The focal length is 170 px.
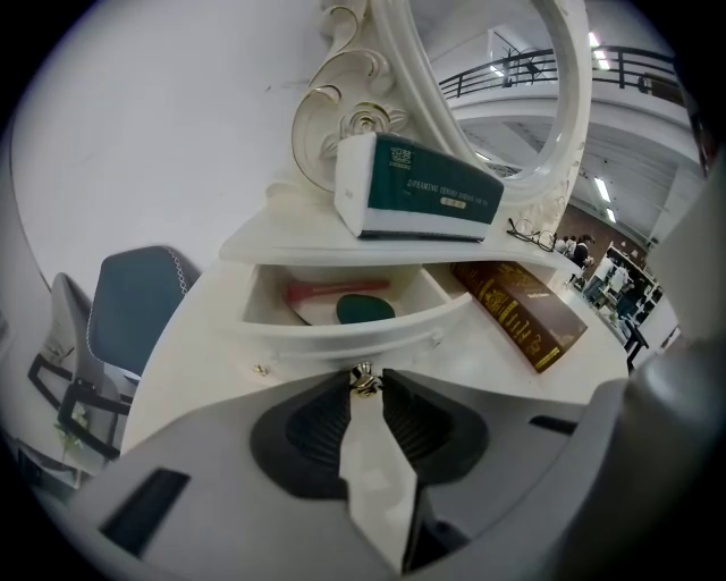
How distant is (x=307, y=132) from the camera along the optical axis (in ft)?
0.497

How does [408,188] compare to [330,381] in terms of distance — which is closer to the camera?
[330,381]

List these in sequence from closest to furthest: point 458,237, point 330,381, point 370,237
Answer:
point 330,381 < point 370,237 < point 458,237

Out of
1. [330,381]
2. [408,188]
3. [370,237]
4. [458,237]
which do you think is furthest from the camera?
[458,237]

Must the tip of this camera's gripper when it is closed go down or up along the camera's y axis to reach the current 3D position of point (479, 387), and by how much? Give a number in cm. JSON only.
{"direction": "down", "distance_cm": 4.8}

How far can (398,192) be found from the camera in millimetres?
114

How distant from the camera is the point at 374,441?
105mm

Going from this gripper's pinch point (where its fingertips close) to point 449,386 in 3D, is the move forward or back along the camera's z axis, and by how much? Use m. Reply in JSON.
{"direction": "back", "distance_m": 0.038}

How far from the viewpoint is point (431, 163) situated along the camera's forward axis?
106 mm

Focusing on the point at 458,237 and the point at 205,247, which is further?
the point at 205,247

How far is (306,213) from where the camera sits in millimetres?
181

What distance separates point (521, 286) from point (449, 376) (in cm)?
19.2

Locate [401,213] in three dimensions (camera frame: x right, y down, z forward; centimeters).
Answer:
(3.1, -5.8, 12.5)

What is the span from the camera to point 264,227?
0.467 ft

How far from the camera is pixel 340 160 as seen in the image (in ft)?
0.477

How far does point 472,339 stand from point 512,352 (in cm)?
6.0

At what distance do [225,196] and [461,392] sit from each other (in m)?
0.352

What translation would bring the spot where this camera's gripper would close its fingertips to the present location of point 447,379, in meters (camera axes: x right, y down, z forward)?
(0.077, 0.037, 0.038)

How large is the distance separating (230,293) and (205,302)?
1.52 inches

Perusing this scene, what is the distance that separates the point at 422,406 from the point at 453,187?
0.159m

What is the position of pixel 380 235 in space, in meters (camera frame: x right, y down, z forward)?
(0.015, -0.043, 0.133)

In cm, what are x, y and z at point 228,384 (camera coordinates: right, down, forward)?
(-12.1, 8.7, 12.2)

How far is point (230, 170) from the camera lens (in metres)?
0.187

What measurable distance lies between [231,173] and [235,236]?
0.164 metres

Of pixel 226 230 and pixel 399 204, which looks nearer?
pixel 399 204

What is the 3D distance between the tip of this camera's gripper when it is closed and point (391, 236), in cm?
10.2

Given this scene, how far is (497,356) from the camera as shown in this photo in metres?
0.167
